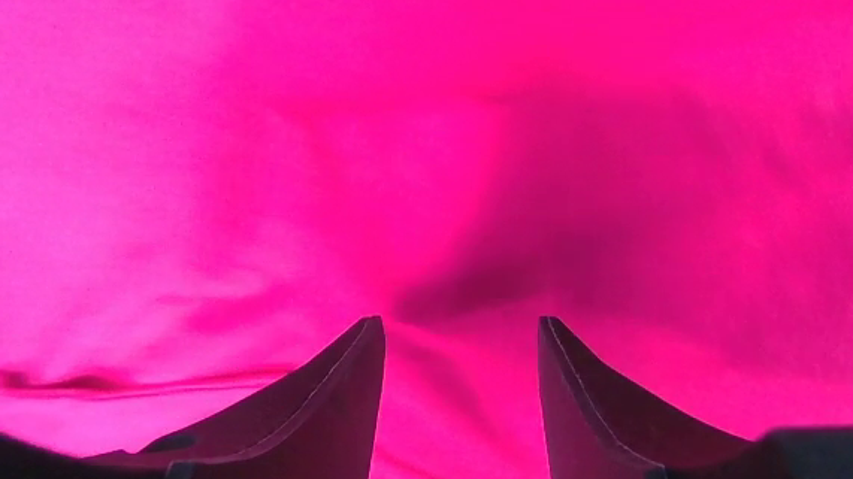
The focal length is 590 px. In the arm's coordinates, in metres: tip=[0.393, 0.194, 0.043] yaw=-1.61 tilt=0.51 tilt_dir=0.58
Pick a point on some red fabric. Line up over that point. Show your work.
Red fabric: pixel (655, 120)
Spot straight below the gripper: (484, 289)
Gap right in the image: about 0.041 m
Gap up in the image: about 0.052 m
Image right, in the arm's axes = (cos(yaw), sin(yaw)) = (cos(-1.61), sin(-1.61)) = (-0.039, -0.999)
Image up, in the arm's axes = (-sin(yaw), cos(yaw)) = (0.999, -0.039)
Move = gap right * image right + gap up * image up = 0.041 * (-0.039, -0.999) + 0.052 * (0.999, -0.039) = (0.050, -0.043) m
New position = tip + move = (0.393, 0.194) + (0.050, -0.043) = (0.443, 0.151) m
Distance to move = sqrt(0.050^2 + (-0.043)^2) = 0.066 m
Already lined up (within 0.02 m)? 0.066 >= 0.02, so no
